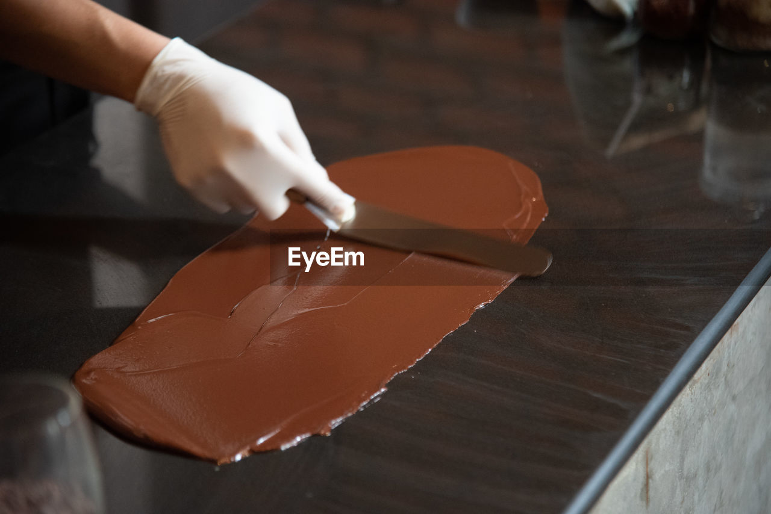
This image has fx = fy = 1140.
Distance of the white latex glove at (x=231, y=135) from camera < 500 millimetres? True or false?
false
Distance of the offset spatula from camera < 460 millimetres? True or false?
false
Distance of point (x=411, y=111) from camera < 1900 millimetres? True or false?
true
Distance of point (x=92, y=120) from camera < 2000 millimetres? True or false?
true
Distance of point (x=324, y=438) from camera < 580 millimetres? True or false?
false
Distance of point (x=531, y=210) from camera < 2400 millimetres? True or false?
true
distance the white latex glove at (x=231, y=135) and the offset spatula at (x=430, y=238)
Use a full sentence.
The estimated distance from the offset spatula at (x=430, y=238) to the white latex glove at (x=231, y=135) is 189 millimetres.
